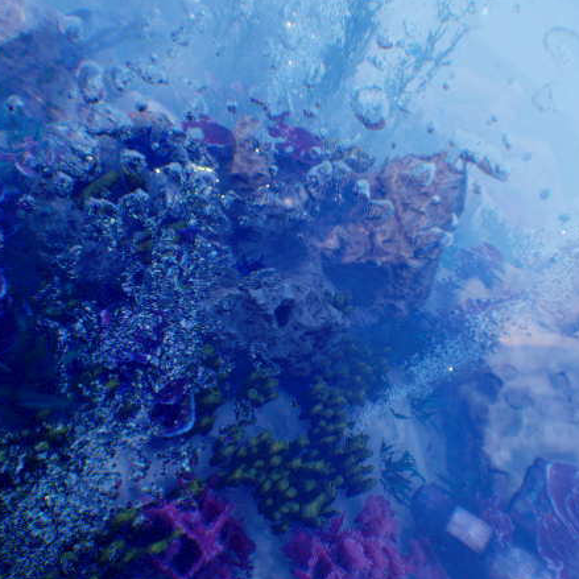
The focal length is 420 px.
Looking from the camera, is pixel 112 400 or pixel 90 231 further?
pixel 90 231

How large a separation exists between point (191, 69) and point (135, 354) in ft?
47.6

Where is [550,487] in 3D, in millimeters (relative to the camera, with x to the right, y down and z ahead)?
(5211, 3946, 7724)

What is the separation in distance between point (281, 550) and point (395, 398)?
538 cm

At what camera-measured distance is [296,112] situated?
1595cm

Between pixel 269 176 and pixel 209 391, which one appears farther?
pixel 269 176

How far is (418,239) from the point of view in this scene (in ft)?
28.1

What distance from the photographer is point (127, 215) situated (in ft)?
18.8

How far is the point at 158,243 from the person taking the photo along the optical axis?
17.0 feet

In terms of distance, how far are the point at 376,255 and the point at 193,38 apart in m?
13.3

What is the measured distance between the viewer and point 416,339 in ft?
33.3

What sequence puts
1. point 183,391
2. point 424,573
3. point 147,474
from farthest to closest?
point 424,573
point 183,391
point 147,474

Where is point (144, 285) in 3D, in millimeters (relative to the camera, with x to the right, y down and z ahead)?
(-1836, -43, 5766)

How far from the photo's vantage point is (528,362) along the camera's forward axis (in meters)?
9.96

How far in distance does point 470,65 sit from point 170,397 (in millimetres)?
47945

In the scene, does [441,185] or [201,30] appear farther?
[201,30]

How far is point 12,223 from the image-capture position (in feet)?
18.7

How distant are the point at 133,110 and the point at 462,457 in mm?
13078

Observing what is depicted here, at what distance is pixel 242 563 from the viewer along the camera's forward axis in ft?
15.7

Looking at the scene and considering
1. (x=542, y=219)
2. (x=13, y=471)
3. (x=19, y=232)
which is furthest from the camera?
(x=542, y=219)

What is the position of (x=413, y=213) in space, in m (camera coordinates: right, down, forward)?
(2.63, -1.60, 8.60)

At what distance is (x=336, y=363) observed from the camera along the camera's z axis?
8.78 m

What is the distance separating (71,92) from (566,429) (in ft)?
44.3
